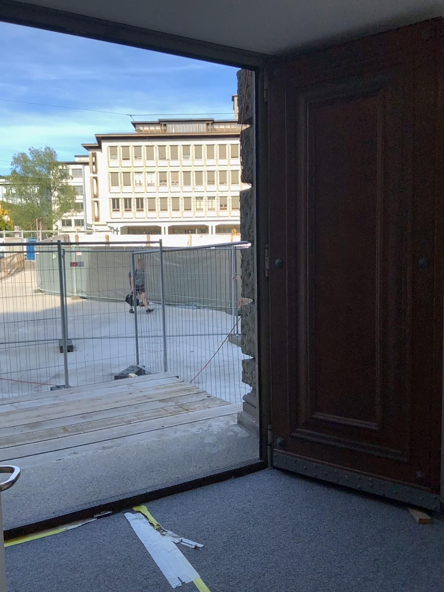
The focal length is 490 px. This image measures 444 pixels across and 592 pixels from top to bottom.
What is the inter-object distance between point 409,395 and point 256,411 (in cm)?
114

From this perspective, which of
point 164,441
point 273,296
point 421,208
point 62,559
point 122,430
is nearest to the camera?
point 62,559

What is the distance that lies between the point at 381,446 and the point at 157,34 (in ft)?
9.42

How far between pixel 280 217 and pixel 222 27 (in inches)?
48.3

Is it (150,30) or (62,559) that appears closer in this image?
(62,559)

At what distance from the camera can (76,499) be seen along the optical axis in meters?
3.08

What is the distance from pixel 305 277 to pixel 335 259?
249 mm

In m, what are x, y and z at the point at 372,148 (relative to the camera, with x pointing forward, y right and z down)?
(2.99, 0.92, -0.86)

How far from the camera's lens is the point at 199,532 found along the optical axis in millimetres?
2787

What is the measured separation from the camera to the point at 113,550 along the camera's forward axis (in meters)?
2.65

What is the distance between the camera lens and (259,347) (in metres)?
3.58

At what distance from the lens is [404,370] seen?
2.97 meters

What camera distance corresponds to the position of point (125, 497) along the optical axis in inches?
125

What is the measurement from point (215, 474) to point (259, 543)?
0.83 m

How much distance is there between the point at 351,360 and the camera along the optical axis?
3172 millimetres

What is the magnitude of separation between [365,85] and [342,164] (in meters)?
0.47

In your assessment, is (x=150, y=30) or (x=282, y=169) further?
(x=282, y=169)

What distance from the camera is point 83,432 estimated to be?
4.38m

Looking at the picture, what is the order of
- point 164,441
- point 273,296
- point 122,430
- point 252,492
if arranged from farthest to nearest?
point 122,430
point 164,441
point 273,296
point 252,492

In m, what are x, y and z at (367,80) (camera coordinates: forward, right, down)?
(2.98, 0.88, -1.26)

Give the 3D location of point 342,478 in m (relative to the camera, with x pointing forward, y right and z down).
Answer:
(3.24, 0.80, 1.24)

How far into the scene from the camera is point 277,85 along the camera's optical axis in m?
3.38
